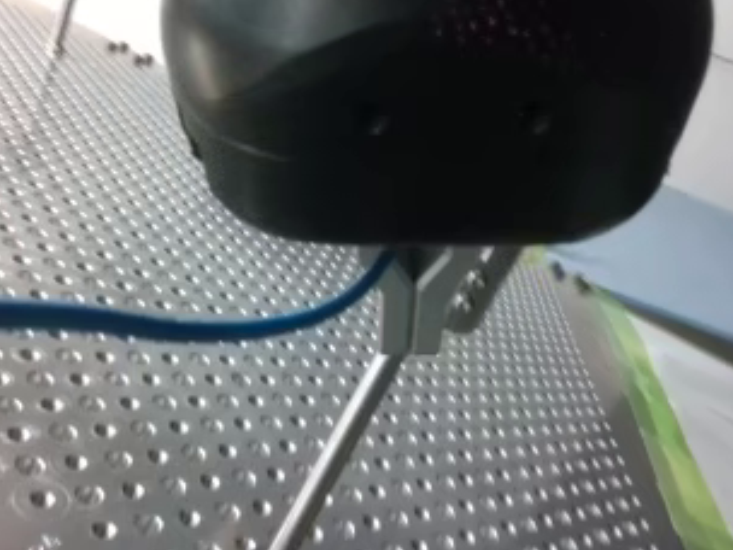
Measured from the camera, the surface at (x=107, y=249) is 0.369 m away.
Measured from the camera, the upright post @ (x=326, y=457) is 0.207 m away.
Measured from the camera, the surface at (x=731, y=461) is 0.532 m away.
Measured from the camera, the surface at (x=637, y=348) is 0.672 m away.
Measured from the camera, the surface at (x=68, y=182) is 0.421 m away.
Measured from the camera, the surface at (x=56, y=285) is 0.317 m away.
